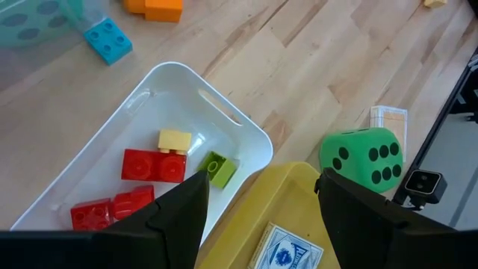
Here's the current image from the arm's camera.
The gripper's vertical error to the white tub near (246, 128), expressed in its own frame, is 23 millimetres down.
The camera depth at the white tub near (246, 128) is 254 millimetres.
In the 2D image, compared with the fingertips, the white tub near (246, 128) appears higher.
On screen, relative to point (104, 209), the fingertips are higher.
